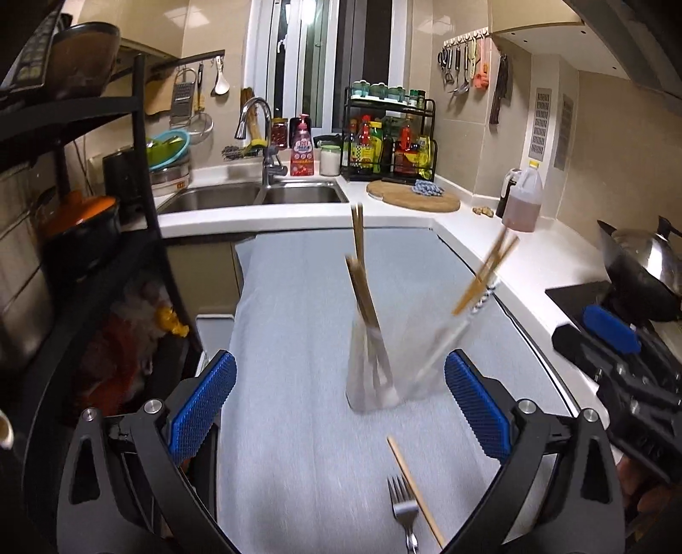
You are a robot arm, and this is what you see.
Input: How far away from the viewer does the metal utensil handle at (478, 305) sit?
Output: 24.6 centimetres
Input: How far away from the viewer does the grey mat at (299, 298) sit?
Output: 46.5 centimetres
Input: How far away from the viewer does the loose chopstick at (416, 492) sit?
Output: 19.6 centimetres
Input: How far away from the viewer does the spot at pixel (458, 484) sit?
Output: 20.1 centimetres
Input: How far away from the viewer does the spot at pixel (146, 271) sit?
Output: 63.7 centimetres
Input: How far away from the viewer does the spot at pixel (473, 468) sit?
Output: 21.4 centimetres
